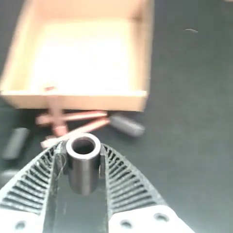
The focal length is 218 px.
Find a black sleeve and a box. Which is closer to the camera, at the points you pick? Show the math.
Black sleeve: pixel (83, 167), depth ~ 12.1 cm
Box: pixel (74, 99), depth ~ 23.9 cm
Comparison: 12.1 < 23.9
Closer: black sleeve
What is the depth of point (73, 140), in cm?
12.8
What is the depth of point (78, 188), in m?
0.14
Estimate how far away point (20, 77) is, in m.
0.28
